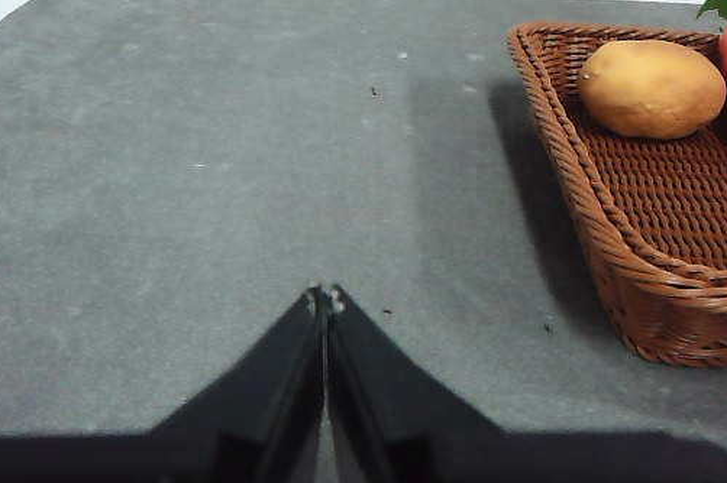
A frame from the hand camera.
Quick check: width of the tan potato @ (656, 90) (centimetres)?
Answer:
5.9 cm
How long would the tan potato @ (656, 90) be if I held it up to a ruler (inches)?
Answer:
3.4 in
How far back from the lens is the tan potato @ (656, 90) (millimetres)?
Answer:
391 mm
